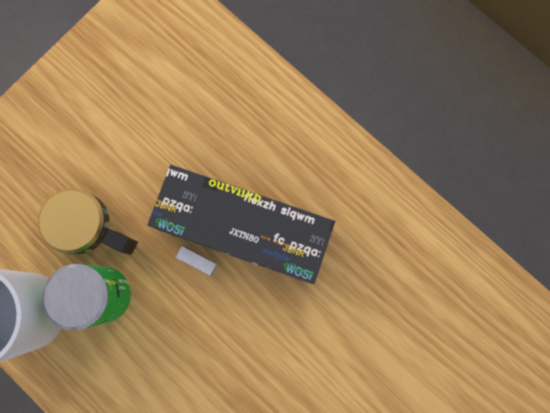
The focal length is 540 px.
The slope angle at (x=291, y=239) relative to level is 0°.
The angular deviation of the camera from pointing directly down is 8°.
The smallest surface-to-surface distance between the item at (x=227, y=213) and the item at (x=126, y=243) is 3.1 centimetres.
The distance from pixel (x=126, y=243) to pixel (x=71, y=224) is 8.0 centimetres.
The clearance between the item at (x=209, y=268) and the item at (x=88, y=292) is 7.0 centimetres.
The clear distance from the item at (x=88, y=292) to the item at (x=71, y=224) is 2.3 centimetres.
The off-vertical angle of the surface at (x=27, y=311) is 2°.
